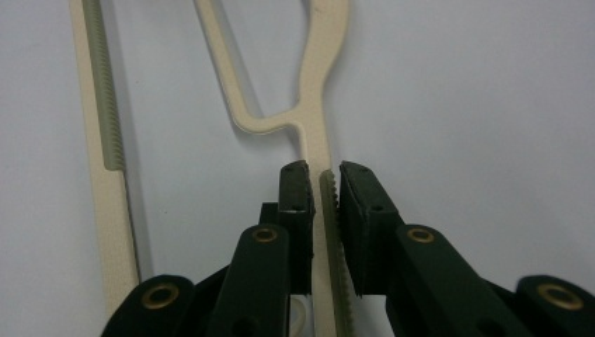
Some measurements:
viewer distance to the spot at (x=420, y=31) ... 14.9 centimetres
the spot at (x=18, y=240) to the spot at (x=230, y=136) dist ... 8.5 centimetres
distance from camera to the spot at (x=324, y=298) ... 8.5 centimetres
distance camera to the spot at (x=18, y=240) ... 11.0 centimetres
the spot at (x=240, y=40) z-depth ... 14.4 centimetres
